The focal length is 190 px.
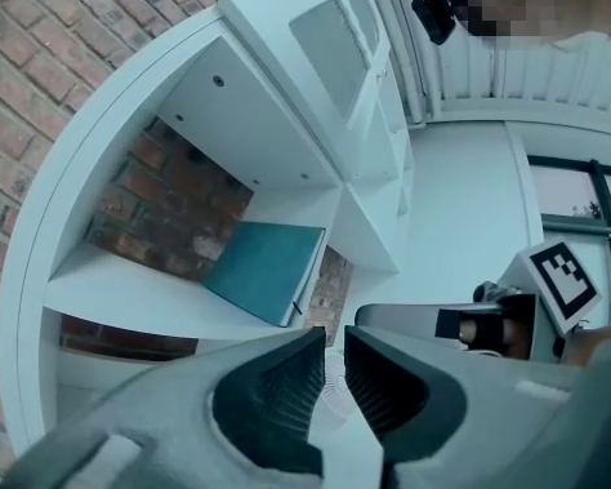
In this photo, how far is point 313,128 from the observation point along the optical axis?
230 mm

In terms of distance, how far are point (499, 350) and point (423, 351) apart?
0.080m

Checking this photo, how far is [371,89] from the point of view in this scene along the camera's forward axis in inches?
13.59

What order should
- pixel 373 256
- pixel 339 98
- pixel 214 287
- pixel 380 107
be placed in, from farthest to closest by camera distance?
pixel 373 256 > pixel 380 107 > pixel 214 287 > pixel 339 98

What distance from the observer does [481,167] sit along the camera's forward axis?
3.262 ft

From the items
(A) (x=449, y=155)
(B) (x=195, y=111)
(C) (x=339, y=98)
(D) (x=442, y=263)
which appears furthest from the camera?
(A) (x=449, y=155)

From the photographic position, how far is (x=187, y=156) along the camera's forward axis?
15.20 inches

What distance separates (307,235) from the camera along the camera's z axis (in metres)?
0.302

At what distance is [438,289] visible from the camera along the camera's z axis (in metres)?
0.942

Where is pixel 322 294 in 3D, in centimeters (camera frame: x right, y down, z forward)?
(7.8, 23.8, 90.3)

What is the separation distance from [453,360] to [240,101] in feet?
0.954

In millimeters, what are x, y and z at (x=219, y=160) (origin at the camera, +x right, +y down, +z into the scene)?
(-168, -157, 349)

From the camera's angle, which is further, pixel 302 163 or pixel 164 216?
pixel 164 216

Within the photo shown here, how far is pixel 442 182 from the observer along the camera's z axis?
1.128 metres

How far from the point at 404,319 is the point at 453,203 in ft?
4.395

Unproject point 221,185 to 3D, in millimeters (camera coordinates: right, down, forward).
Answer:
(-212, -143, 463)

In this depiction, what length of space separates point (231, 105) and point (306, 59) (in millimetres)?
107

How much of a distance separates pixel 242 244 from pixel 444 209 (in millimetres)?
1263

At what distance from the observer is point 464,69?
2.956 feet

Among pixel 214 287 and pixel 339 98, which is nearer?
pixel 339 98

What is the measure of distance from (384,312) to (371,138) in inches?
24.09

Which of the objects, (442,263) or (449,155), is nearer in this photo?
(442,263)

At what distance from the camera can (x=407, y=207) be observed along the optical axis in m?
0.874
